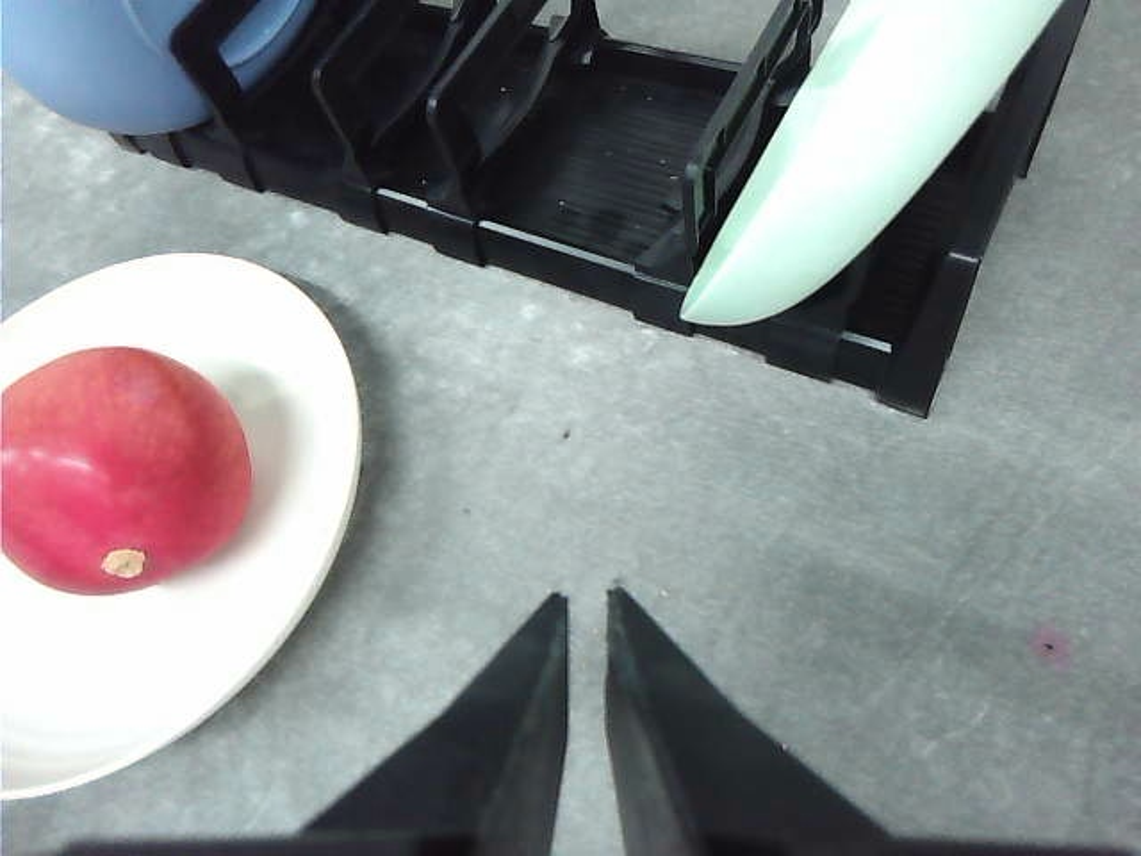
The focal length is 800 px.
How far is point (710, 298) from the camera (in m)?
0.20
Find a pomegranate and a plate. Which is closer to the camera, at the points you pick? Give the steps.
Pomegranate: pixel (129, 477), depth ≈ 23.7 cm
Plate: pixel (109, 676), depth ≈ 27.4 cm
Comparison: 23.7 < 27.4
Answer: pomegranate
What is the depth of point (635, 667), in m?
0.10
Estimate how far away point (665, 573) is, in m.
0.25
